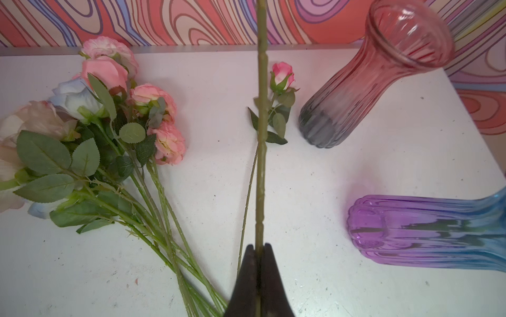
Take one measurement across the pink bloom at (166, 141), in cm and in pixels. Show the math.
Actual size ~ 6.9 cm
Edge pixels: (161, 123), (174, 164)
Size in pixels = sqrt((174 - 161)**2 + (164 - 123)**2) = 43 px
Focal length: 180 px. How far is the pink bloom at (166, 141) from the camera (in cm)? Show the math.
Depth = focal length * actual size / size in pixels = 180 * 6.9 / 43 = 28.9 cm
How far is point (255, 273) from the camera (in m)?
0.074
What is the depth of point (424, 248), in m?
0.217
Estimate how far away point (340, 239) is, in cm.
32.5
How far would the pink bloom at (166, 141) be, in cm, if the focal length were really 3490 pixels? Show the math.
Depth = focal length * actual size / size in pixels = 3490 * 6.9 / 43 = 560.0 cm
